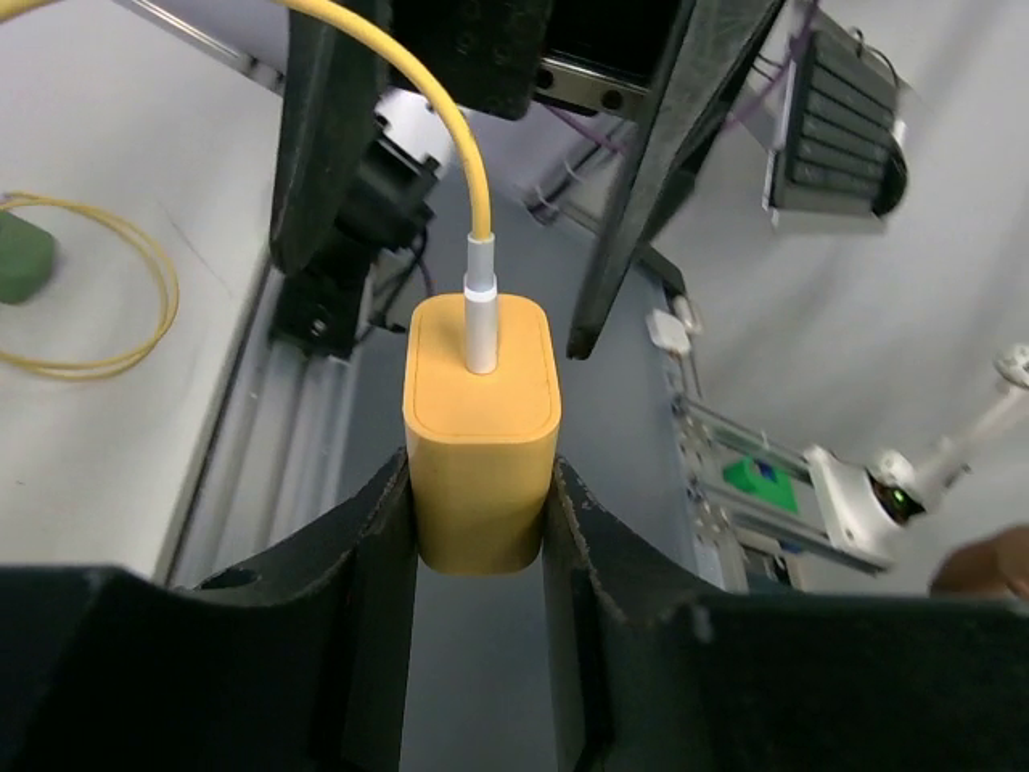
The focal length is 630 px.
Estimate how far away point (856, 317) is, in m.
1.072
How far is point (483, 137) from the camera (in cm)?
78.9
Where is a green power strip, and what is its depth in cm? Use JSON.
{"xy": [26, 245], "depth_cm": 39.3}
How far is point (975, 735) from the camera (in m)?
0.033
